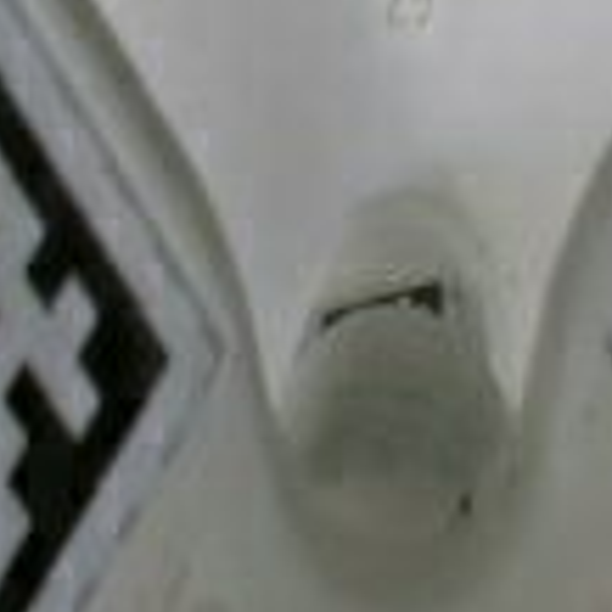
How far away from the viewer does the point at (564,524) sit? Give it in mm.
around 65 mm
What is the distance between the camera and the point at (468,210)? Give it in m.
around 0.177 m
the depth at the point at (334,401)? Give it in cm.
around 11.3 cm
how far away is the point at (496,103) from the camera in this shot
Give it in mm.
around 174 mm
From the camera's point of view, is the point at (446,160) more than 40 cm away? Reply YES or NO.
NO
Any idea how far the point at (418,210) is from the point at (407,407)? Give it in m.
around 0.069 m
